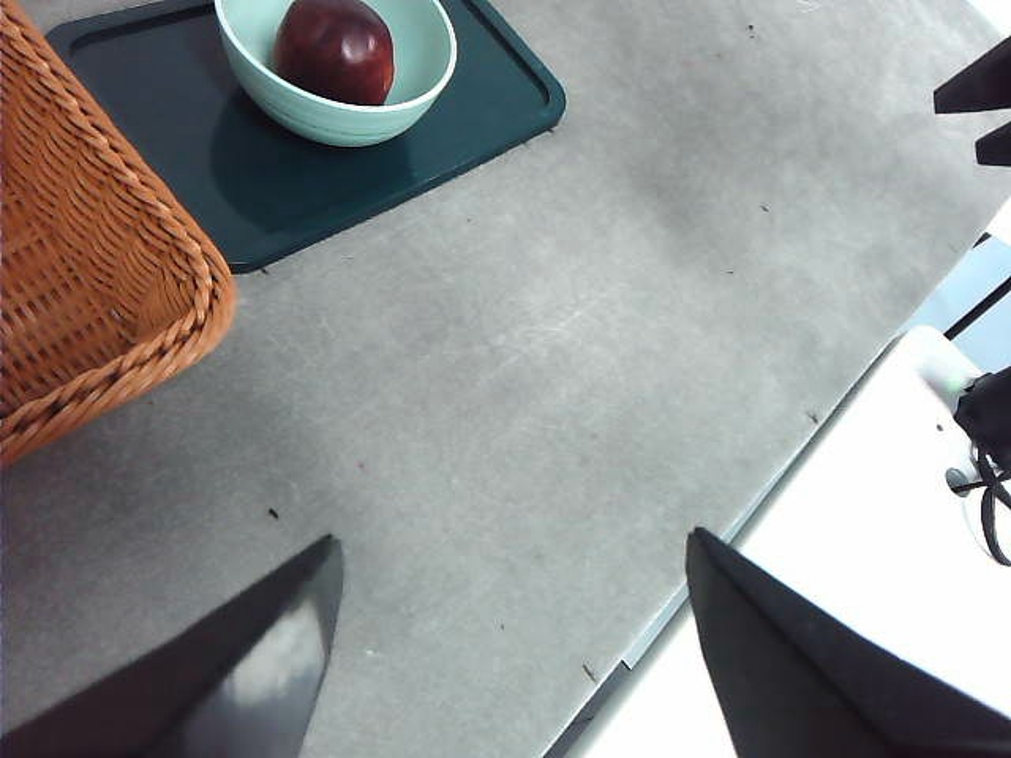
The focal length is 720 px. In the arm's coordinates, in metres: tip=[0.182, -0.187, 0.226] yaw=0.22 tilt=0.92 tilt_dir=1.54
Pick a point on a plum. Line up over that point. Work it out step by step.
Plum: at (334, 49)
Going straight down, the gripper lands at: (366, 696)
Error right in the image ≈ -0.054 m
Error up in the image ≈ 0.283 m
Image right, in the arm's axes = (cos(yaw), sin(yaw)) = (cos(0.22), sin(0.22)) = (0.976, 0.218)
Image up, in the arm's axes = (-sin(yaw), cos(yaw)) = (-0.218, 0.976)
Move = error right × image right + error up × image up = -0.054 × (0.976, 0.218) + 0.283 × (-0.218, 0.976) = (-0.114, 0.264) m
Goal = tip + move = (0.182, -0.187) + (-0.114, 0.264) = (0.068, 0.077) m
Length of the move = √((-0.114)² + 0.264²) = 0.288 m
Lined up to begin with (within 0.02 m)? 0.288 ≥ 0.02, so no
